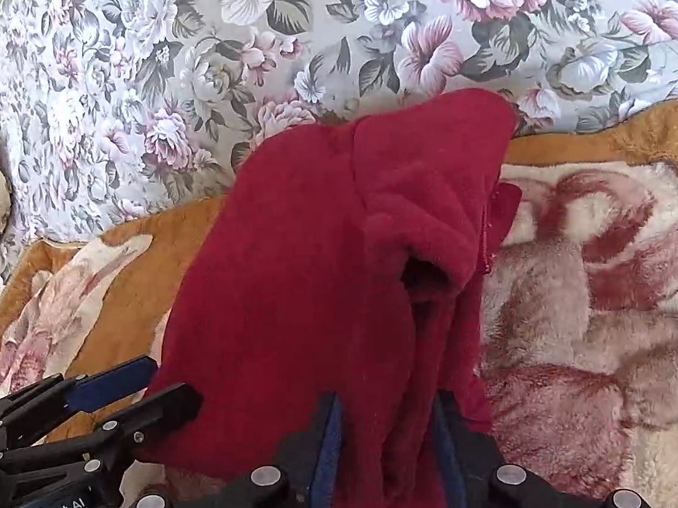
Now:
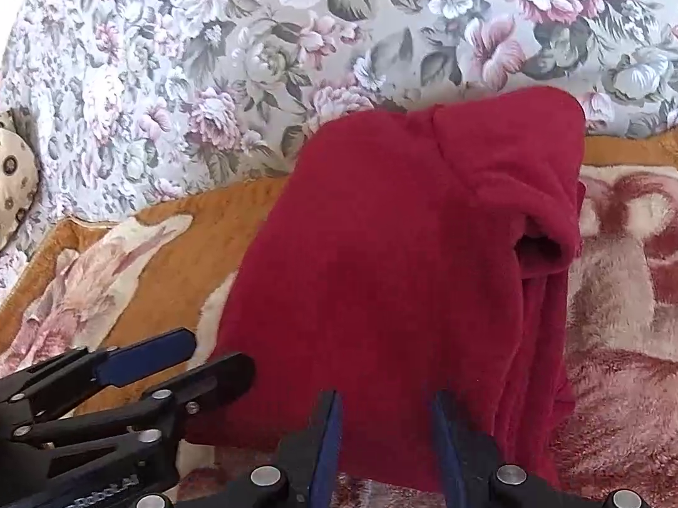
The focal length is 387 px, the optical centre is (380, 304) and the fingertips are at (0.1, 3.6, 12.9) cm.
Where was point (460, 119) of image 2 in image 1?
[376, 134]
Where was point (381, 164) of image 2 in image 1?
[296, 184]
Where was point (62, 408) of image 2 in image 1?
[37, 434]
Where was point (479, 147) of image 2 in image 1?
[387, 164]
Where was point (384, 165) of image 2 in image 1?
[299, 186]
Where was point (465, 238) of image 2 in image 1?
[360, 263]
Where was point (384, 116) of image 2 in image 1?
[315, 131]
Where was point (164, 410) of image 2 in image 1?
[111, 441]
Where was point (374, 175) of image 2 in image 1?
[288, 197]
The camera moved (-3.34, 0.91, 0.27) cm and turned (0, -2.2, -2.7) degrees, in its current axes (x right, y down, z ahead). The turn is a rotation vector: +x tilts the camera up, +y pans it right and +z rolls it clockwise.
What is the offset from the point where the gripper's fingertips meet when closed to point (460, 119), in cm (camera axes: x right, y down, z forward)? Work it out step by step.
In image 1: (376, 134)
Lens distortion: too large to triangulate
Depth ≈ 19.2 cm
Right of the camera ≈ 4.4 cm
Down from the camera ≈ -10.2 cm
Offset = (right, down, depth) - fingertips = (4.4, -10.2, 19.2) - (0.1, 3.6, 12.9) = (4.3, -13.8, 6.3) cm
Would the fingertips close on that exact spot? no
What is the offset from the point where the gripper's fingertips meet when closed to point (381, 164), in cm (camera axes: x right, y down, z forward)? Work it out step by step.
In image 1: (296, 184)
Lens distortion: small
With the camera's turn undone = (296, 184) rotated by (0, 2.2, 2.7) degrees = (317, 181)
Parallax in x = 317 - 381 = -64 px
Pixels from centre = 317 - 380 = -63 px
Depth = (focal length × move right - pixels from centre × move ahead) / parallax = (387 × (-3.34) - (-63) × 0.27) / (-64) = (-1292.58 - (-17.01)) / (-64) = -1275.57 / (-64) = 19.9 cm
Right of the camera ≈ 0.1 cm
Down from the camera ≈ -7.6 cm
Offset = (right, down, depth) - fingertips = (0.1, -7.6, 19.9) - (0.1, 3.6, 12.9) = (0.0, -11.2, 7.0) cm
Would the fingertips close on that exact spot? no
